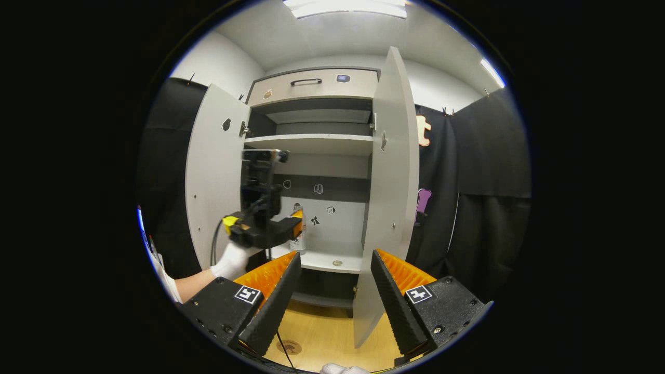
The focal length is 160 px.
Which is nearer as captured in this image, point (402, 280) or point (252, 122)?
point (402, 280)

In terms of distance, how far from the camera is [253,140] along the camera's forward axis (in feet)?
1.503

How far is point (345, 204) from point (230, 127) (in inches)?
23.46

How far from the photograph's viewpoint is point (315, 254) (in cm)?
58.4

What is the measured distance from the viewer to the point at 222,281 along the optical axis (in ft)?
0.222

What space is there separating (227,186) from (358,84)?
1.901ft

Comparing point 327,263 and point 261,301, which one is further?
point 327,263

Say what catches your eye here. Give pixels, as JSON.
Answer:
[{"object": "wooden table", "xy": [327, 337]}, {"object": "small round disc", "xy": [337, 263]}, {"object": "round coaster", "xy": [289, 346]}, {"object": "bottle", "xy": [300, 242]}]

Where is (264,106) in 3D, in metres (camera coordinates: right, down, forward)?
(-0.260, -0.403, 0.444)

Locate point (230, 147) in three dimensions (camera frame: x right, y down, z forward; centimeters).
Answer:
(-33.3, -19.4, 40.0)

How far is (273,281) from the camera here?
0.307 feet

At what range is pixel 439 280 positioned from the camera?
0.070m

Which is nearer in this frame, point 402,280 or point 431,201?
point 402,280

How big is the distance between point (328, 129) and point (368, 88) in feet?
1.105

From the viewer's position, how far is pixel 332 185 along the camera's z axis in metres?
0.705

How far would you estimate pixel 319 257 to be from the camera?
1.837 feet

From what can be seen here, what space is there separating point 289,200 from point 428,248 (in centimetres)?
102.0

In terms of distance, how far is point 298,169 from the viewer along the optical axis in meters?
0.717
